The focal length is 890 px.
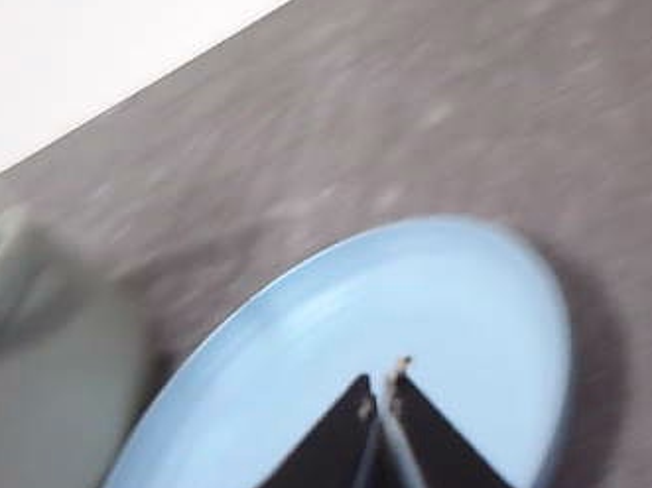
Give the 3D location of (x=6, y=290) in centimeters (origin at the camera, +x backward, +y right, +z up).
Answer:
(-32.6, -11.3, -1.6)

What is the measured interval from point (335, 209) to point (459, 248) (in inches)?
5.35

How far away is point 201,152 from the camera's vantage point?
659 millimetres

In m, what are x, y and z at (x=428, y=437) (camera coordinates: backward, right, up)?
(-0.107, 0.012, -0.023)

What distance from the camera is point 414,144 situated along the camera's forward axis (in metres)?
0.463

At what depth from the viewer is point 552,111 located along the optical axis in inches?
15.79

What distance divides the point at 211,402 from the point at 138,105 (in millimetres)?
545

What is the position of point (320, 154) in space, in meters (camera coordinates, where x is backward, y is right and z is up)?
(-0.531, -0.003, 0.054)

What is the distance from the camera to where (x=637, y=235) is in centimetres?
31.0

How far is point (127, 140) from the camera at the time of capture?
0.803m

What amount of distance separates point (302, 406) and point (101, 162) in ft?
1.668

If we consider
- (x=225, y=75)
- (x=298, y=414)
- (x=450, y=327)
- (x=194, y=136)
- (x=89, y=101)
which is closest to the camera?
(x=450, y=327)

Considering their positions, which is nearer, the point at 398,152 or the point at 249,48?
the point at 398,152

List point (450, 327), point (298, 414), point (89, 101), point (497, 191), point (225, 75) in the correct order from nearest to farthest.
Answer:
point (450, 327)
point (298, 414)
point (497, 191)
point (225, 75)
point (89, 101)

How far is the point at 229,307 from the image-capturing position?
1.518ft

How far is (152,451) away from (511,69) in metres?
0.256

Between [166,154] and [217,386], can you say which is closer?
[217,386]

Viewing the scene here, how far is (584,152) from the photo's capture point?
1.196 ft

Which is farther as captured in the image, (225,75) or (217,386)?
(225,75)

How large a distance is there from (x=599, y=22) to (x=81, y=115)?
664 mm

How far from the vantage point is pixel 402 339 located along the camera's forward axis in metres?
0.349

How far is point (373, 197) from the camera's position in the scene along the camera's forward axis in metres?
0.451

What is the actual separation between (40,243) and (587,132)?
8.93 inches
